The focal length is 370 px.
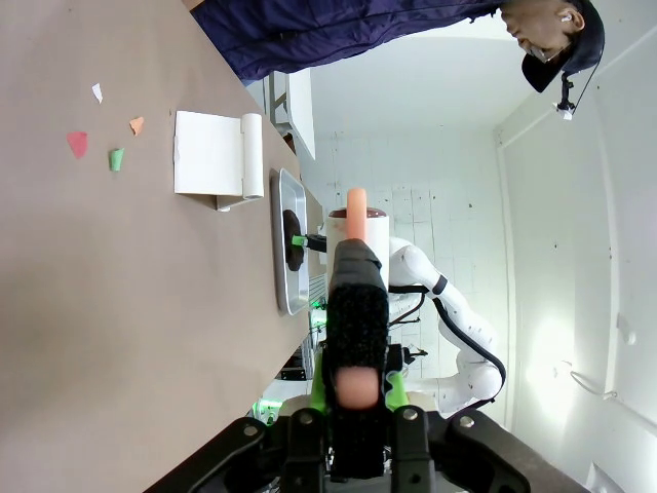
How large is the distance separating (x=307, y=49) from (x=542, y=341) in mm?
3291

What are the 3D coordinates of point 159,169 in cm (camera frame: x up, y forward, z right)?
(8.9, 36.8, -18.1)

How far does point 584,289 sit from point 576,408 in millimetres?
949

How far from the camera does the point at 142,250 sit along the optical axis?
330 millimetres

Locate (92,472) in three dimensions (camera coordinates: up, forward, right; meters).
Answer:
(-0.169, 0.209, -0.180)

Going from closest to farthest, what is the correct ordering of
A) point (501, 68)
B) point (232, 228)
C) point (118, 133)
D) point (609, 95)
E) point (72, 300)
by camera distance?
point (72, 300) → point (118, 133) → point (232, 228) → point (609, 95) → point (501, 68)

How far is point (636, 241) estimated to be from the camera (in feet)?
5.577

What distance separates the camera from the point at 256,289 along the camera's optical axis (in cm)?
69.9

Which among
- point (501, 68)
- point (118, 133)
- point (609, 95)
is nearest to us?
point (118, 133)

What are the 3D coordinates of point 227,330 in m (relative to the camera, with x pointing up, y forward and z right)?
(-0.116, 0.537, -0.150)

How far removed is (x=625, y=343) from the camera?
177.4cm

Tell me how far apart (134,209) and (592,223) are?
2.787m

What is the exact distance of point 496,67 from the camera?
258.8 centimetres

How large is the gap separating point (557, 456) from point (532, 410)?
0.658 metres

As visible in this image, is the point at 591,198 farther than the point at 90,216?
Yes

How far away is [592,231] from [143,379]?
279.8 centimetres

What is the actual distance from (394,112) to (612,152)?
7.335 feet

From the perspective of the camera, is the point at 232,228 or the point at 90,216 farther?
the point at 232,228

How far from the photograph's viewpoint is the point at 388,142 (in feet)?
13.147

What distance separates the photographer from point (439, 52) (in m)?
2.536

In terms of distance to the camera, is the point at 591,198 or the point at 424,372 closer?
the point at 591,198

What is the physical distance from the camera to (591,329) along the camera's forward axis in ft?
7.180

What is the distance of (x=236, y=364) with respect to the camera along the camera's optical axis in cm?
55.7
